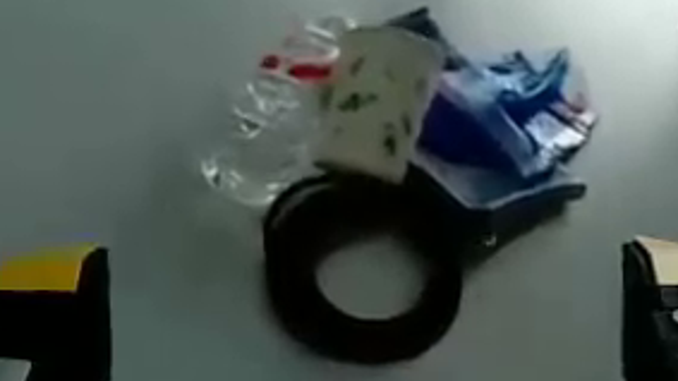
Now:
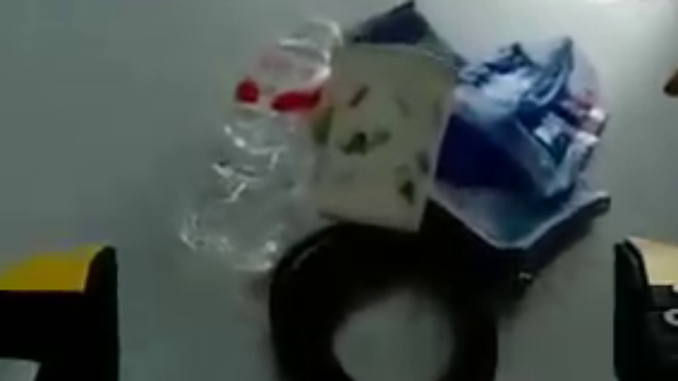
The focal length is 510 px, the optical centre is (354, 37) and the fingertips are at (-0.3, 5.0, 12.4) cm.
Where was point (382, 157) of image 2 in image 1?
[370, 114]
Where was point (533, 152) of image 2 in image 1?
[513, 137]
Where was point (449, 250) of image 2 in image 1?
[427, 209]
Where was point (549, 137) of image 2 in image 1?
[537, 131]
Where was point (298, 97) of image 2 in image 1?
[311, 68]
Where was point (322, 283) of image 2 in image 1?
[313, 220]
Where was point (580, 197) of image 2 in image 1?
[555, 181]
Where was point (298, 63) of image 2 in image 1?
[315, 44]
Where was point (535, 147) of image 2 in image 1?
[517, 134]
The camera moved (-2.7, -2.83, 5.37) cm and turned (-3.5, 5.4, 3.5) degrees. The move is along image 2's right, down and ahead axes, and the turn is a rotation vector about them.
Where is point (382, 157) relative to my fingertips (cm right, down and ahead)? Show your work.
Match in image 1: (370, 114)
Lens distortion: small
With the camera's turn undone = (370, 114) rotated by (3.5, -5.4, -3.5) degrees = (326, 83)
Shift in y = 83 - 157 = -74 px
Pixels from centre = 83 - 37 = 46 px
Depth = (focal length * move down - pixels from centre * move ahead) / shift = (510 * (-2.83) - 46 * 5.37) / (-74) = (-1443.3 - 247.02) / (-74) = -1690.32 / (-74) = 22.8 cm
Right of the camera = (x - centre x) * depth / focal length = (382 - 354) * 22.8 / 510 = 1.3 cm
Down from the camera = (y - centre y) * depth / focal length = (157 - 37) * 22.8 / 510 = 5.4 cm
From the fingertips = (right, down, depth) - fingertips = (1.3, 5.4, 22.8) - (-0.3, 5.0, 12.4) = (1.6, 0.4, 10.4) cm
Between the fingers? no
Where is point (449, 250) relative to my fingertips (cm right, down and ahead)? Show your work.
Match in image 1: (427, 209)
Lens distortion: too large to triangulate
Depth ≈ 24.1 cm
Right of the camera ≈ 4.8 cm
Down from the camera ≈ 10.9 cm
From the fingertips = (right, down, depth) - fingertips = (4.8, 10.9, 24.1) - (-0.3, 5.0, 12.4) = (5.1, 5.9, 11.7) cm
Between the fingers? no
